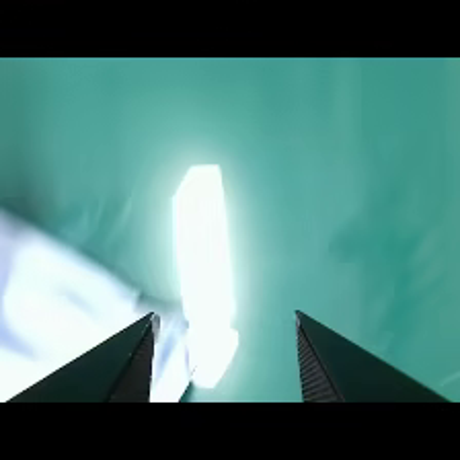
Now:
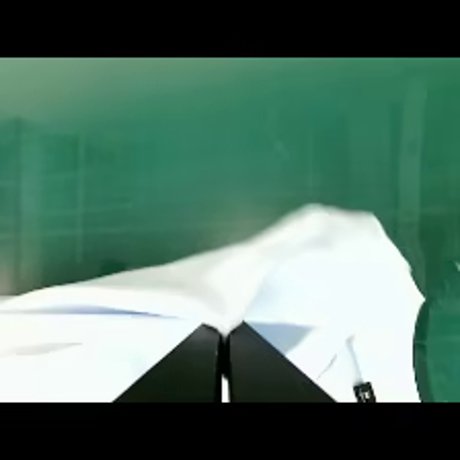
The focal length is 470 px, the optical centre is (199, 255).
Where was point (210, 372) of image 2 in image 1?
on the gripper
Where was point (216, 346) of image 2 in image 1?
on the gripper
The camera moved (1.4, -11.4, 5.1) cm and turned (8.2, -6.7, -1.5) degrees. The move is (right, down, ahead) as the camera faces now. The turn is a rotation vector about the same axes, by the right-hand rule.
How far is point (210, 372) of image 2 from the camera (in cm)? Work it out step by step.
Match in image 1: it moves with the camera, so can't triangulate
Depth ≈ 11.9 cm
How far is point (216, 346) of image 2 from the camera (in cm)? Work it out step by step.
Match in image 1: it moves with the camera, so can't triangulate
Depth ≈ 13.6 cm
